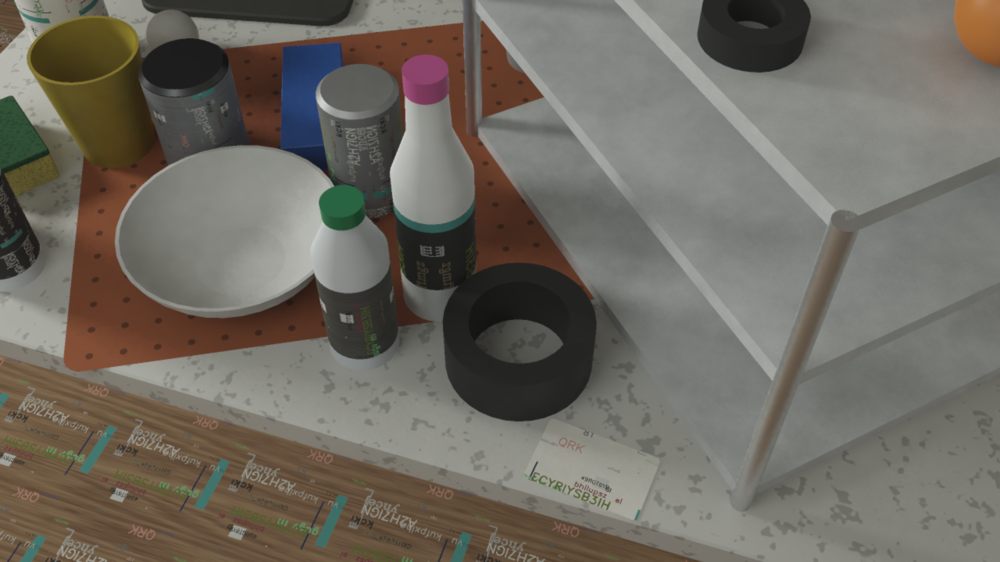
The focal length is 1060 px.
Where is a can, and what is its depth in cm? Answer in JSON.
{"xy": [362, 131], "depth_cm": 83.2}
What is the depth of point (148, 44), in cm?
102.3
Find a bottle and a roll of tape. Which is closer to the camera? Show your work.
Bottle: at (354, 282), depth ≈ 73.3 cm
Roll of tape: at (521, 302), depth ≈ 82.9 cm
Compare the depths: 73.3 < 82.9
Closer: bottle
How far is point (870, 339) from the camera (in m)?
0.646
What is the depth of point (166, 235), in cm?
88.2
